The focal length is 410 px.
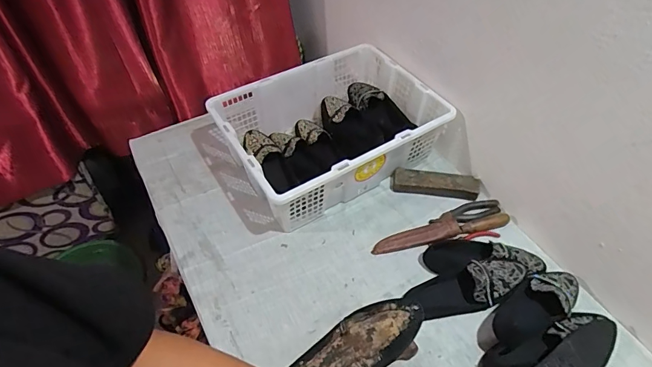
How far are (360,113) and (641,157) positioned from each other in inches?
22.96

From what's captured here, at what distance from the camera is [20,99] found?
3.722 feet

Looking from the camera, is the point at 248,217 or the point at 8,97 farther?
the point at 8,97

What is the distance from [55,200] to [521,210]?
143.9 centimetres

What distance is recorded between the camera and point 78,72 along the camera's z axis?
3.987ft

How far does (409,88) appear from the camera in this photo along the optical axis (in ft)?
3.436

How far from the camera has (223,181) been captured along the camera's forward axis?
40.30 inches

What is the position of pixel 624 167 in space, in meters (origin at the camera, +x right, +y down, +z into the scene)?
(0.487, -0.026, 0.670)

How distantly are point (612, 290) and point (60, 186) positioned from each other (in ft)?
5.098

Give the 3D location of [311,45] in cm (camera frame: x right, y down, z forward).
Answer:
(-5.5, -50.9, 151.2)

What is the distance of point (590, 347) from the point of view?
716 millimetres

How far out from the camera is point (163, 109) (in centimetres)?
134.6

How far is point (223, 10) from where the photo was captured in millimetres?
1268

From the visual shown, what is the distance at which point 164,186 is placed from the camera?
100.4 centimetres

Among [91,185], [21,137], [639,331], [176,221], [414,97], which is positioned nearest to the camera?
[639,331]

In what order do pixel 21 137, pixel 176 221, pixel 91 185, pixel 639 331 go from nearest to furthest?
pixel 639 331
pixel 176 221
pixel 21 137
pixel 91 185

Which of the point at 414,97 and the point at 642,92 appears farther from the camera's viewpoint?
the point at 414,97

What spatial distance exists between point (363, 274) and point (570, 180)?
1.414 feet

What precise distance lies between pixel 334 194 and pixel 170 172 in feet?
1.389

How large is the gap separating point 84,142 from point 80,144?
0.053ft

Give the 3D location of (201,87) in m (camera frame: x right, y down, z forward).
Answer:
(-0.434, -0.335, 1.434)

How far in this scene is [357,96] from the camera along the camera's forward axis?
109.5 centimetres

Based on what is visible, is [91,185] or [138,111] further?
[91,185]
